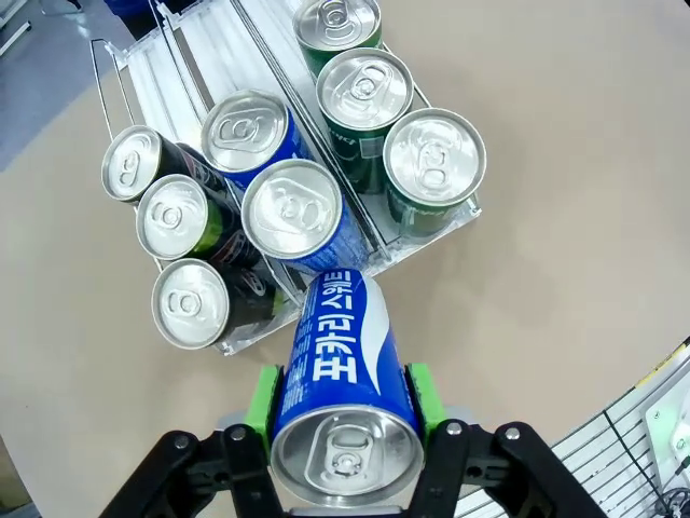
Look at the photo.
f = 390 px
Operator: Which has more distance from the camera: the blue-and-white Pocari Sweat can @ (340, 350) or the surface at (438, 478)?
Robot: blue-and-white Pocari Sweat can @ (340, 350)
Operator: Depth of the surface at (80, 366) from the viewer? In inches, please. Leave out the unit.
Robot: 13.8
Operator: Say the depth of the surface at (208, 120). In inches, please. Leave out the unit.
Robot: 7.6
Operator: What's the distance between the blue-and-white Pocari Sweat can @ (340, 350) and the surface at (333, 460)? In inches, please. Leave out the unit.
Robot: 1.5
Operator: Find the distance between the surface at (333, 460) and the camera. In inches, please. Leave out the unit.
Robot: 4.2
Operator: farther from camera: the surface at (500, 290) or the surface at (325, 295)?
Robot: surface at (500, 290)
